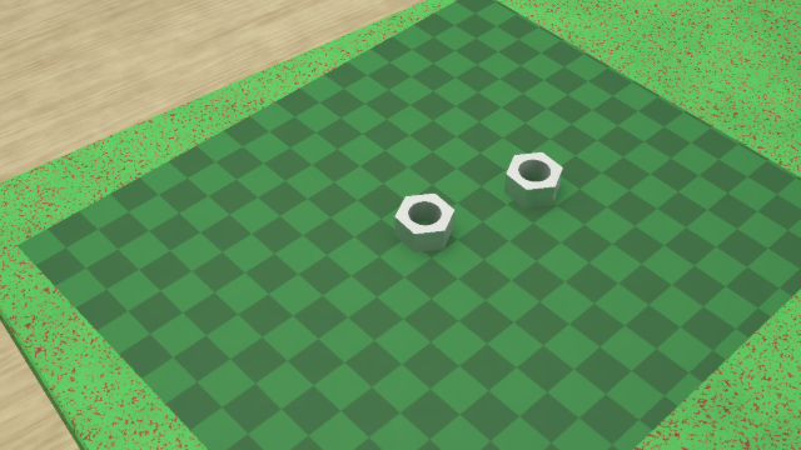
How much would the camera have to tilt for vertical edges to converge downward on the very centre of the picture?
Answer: approximately 43 degrees
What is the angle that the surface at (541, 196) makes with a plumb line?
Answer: approximately 0 degrees
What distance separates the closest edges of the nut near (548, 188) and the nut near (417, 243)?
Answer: approximately 56 mm
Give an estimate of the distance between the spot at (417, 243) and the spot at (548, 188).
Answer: approximately 111 mm
